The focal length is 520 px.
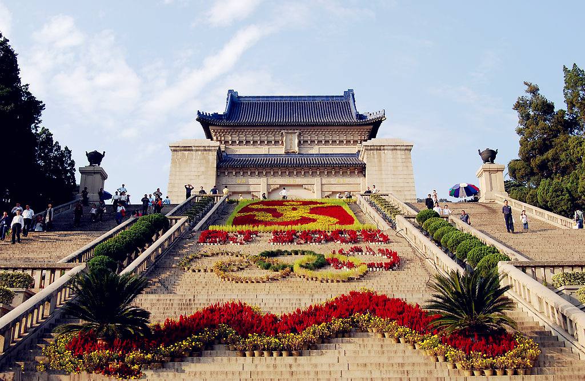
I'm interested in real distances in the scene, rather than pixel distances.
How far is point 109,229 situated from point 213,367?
55.0 ft

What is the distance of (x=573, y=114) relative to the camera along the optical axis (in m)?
36.2

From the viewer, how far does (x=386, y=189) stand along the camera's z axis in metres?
40.6

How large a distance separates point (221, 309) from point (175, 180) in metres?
31.2

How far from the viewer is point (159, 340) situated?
9.48 meters

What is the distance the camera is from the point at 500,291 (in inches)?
373

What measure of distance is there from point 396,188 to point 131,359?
1330 inches

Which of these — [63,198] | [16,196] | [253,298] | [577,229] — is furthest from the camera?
[63,198]

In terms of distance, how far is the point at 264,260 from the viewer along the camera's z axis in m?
16.5

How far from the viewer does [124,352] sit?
905 cm

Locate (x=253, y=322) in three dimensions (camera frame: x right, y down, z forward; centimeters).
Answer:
(-77, 260, 1017)

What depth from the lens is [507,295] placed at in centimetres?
1210

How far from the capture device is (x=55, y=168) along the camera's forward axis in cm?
3266

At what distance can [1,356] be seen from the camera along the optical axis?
874 centimetres

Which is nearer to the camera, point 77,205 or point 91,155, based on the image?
point 77,205

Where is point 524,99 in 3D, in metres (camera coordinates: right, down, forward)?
(18.52, -7.31, 41.22)

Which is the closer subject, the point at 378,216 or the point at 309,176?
the point at 378,216

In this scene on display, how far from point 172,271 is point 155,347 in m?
6.36

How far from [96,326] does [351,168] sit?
33.9 meters

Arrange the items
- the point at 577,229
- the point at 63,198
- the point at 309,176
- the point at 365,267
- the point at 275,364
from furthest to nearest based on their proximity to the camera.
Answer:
the point at 309,176 > the point at 63,198 > the point at 577,229 > the point at 365,267 > the point at 275,364

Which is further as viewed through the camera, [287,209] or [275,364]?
[287,209]

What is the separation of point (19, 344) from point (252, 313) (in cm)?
434

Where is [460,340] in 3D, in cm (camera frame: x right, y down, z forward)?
(299, 268, 920)
